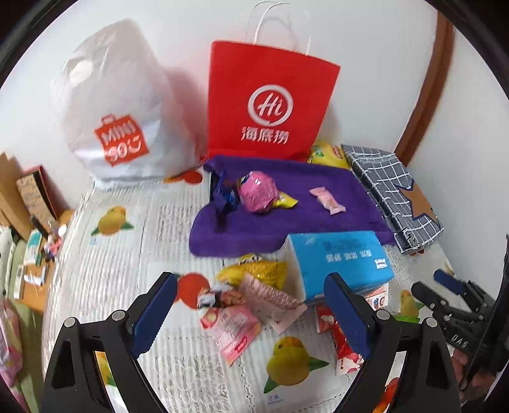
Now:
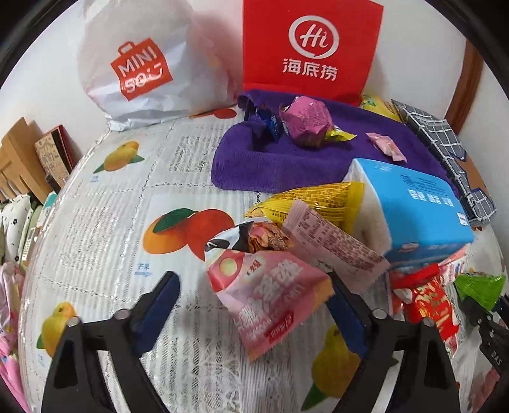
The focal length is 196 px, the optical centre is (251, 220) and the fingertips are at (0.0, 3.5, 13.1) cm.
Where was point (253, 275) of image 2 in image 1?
[224, 321]
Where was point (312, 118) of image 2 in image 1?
[261, 195]
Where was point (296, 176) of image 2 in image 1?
[249, 246]
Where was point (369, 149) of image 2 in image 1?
[312, 205]
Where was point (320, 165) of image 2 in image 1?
[266, 238]
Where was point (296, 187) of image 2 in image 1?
[249, 254]
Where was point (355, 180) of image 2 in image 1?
[286, 254]
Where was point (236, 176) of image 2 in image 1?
[207, 249]
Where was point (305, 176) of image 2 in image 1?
[255, 246]
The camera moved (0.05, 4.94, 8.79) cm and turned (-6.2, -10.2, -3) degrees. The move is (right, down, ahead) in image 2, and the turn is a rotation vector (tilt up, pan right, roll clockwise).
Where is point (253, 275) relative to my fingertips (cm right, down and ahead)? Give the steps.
In image 1: (224, 321)
Lens distortion: too large to triangulate
Depth by eye ≈ 8.8 cm
Right of the camera = (x - centre x) × depth / focal length = (253 - 251) × 8.8 / 196 = 0.1 cm
Down from the camera = (y - centre y) × depth / focal length = (275 - 220) × 8.8 / 196 = 2.5 cm
Offset = (right, down, depth) - fingertips = (0.1, 2.5, 8.8) - (0.0, 3.5, 13.1) = (0.1, -1.0, -4.3) cm
Between the fingers? no
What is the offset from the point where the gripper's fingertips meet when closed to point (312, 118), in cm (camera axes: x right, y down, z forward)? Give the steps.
In image 1: (261, 195)
Lens distortion: too large to triangulate
Depth by eye ≈ 19.2 cm
Right of the camera ≈ 7.0 cm
Down from the camera ≈ -11.6 cm
Offset = (right, down, depth) - fingertips = (7.0, -11.6, 19.2) - (0.0, 3.5, 13.1) = (7.0, -15.1, 6.1) cm
Between the fingers? no
